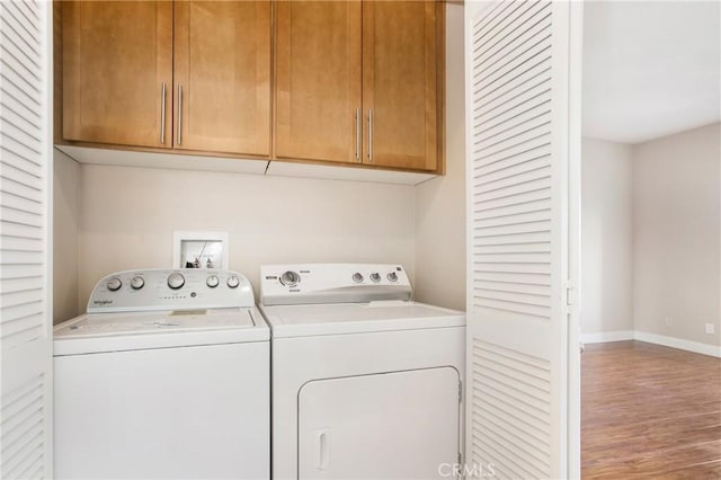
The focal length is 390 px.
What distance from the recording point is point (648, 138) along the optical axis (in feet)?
14.8

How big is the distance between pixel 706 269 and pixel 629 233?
81 centimetres

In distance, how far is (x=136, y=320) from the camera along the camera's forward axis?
1358 mm

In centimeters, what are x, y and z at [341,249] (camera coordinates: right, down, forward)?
(-10, 5, 213)

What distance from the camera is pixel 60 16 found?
141cm

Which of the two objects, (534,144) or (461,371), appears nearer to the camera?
(534,144)

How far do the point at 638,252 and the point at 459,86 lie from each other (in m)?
3.78

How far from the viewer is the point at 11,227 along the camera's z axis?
0.90 m

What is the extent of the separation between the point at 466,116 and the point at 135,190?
1.50 meters

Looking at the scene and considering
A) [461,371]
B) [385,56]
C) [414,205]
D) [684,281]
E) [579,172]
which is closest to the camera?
[579,172]

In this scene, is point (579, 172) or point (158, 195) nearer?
point (579, 172)

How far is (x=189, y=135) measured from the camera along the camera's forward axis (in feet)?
5.09

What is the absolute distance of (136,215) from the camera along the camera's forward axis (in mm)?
1804

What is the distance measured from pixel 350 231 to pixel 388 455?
3.72 ft

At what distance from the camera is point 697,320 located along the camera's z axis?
4184 mm

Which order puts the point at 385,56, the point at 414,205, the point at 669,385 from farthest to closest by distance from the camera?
the point at 669,385 > the point at 414,205 > the point at 385,56

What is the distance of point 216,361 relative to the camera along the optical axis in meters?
1.18

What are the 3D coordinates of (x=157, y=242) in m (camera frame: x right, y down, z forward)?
(-0.95, 0.01, 1.83)

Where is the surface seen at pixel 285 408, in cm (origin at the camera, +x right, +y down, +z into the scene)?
(-24, 54, 125)

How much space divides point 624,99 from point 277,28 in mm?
3229

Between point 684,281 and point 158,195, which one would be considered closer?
point 158,195

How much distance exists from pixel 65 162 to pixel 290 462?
144 centimetres

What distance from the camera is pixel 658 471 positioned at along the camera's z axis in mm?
2092
